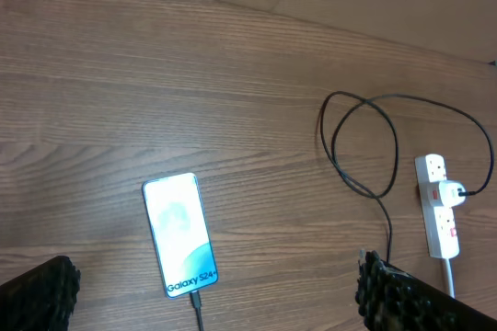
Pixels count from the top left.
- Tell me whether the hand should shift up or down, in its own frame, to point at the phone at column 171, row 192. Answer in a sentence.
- In the gripper frame, the vertical direction toward the phone at column 171, row 192 is down.
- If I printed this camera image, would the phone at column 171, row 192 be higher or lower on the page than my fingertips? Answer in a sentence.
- In the camera image, the phone at column 171, row 192 appears higher than the fingertips.
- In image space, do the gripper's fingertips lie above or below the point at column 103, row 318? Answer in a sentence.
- In the image, the gripper's fingertips are above the point at column 103, row 318.
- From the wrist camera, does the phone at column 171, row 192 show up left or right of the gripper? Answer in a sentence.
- The lateral correction needed for the phone at column 171, row 192 is to the left.
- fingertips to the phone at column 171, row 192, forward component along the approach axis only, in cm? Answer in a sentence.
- The approach-axis offset between the TCP and the phone at column 171, row 192 is 28.4 centimetres.
